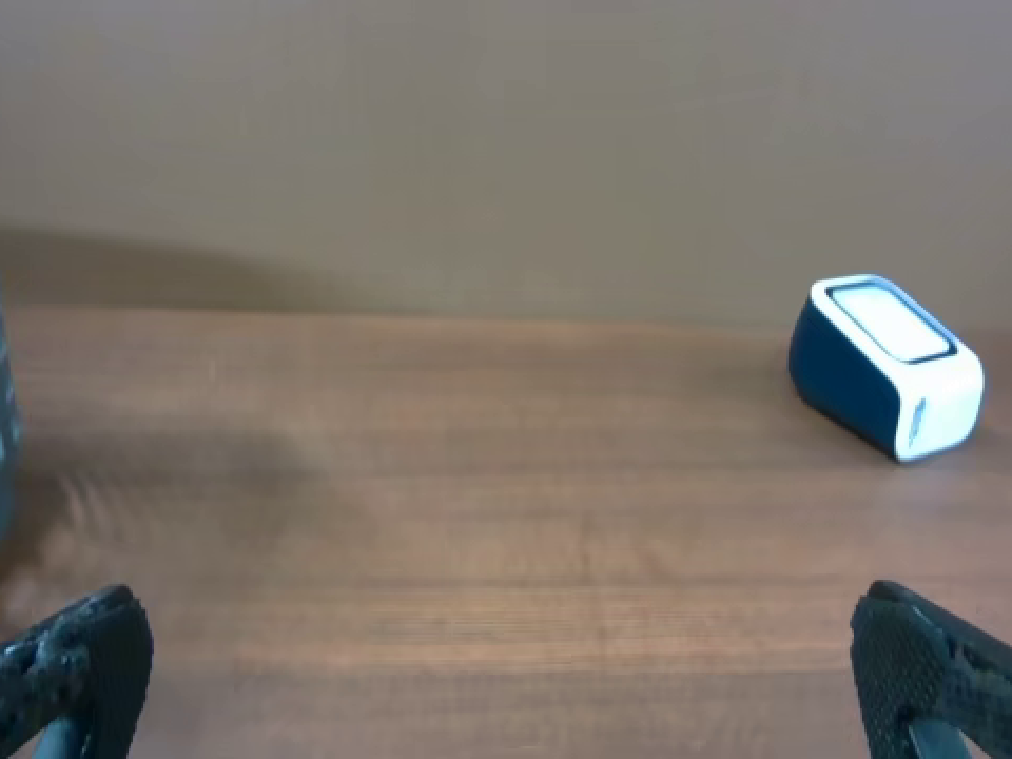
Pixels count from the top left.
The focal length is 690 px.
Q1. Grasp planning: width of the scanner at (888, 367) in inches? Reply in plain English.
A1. I'd estimate 5.5 inches.

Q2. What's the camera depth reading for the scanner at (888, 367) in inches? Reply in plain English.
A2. The depth is 17.7 inches.

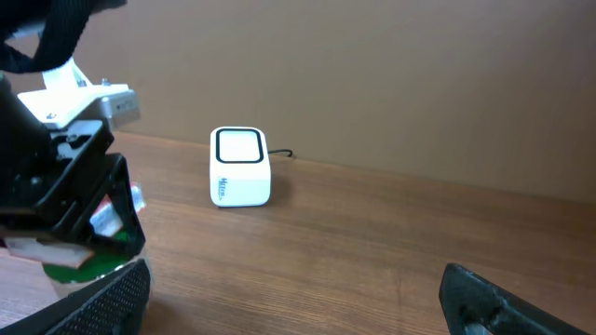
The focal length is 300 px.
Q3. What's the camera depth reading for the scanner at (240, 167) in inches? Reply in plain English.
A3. The depth is 17.6 inches.

